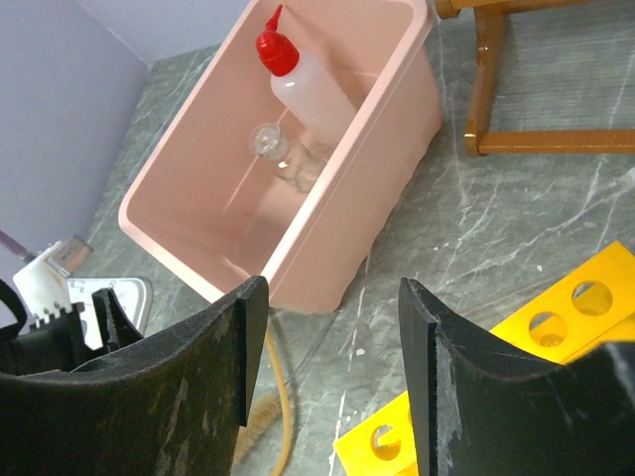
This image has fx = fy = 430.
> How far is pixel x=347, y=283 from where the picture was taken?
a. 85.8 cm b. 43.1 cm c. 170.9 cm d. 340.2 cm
b.
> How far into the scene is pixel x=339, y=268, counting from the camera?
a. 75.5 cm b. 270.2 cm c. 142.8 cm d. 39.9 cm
d.
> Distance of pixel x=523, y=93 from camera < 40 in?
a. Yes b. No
a.
